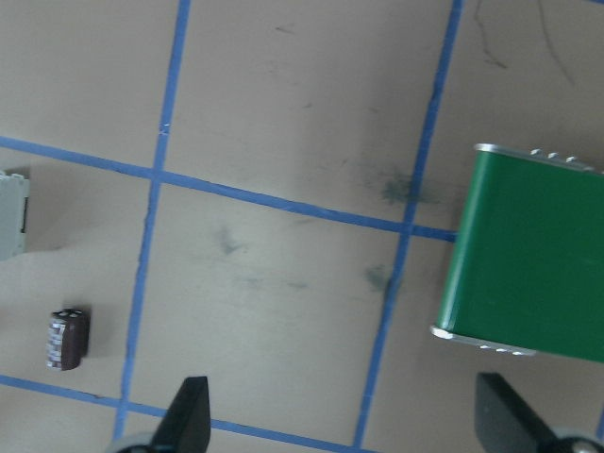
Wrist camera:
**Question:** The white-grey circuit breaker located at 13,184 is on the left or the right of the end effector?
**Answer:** Left for the white-grey circuit breaker located at 13,184.

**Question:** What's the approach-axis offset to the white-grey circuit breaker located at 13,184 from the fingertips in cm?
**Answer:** Approximately 24.1cm.

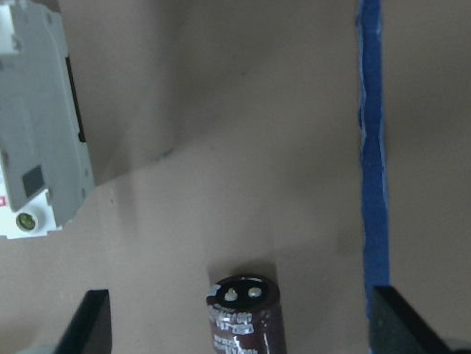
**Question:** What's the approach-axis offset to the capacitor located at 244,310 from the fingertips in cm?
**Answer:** Approximately 0.8cm.

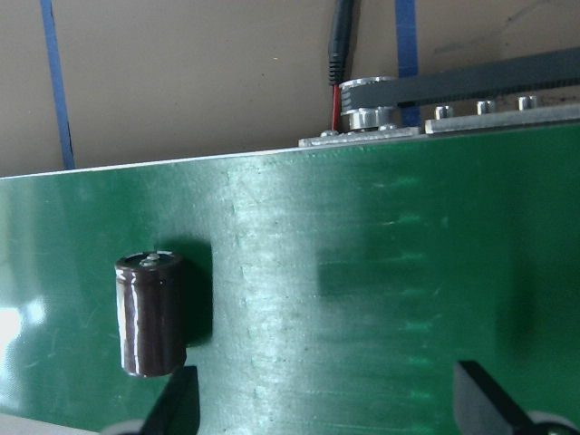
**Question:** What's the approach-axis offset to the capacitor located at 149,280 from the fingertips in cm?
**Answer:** Approximately 3.0cm.

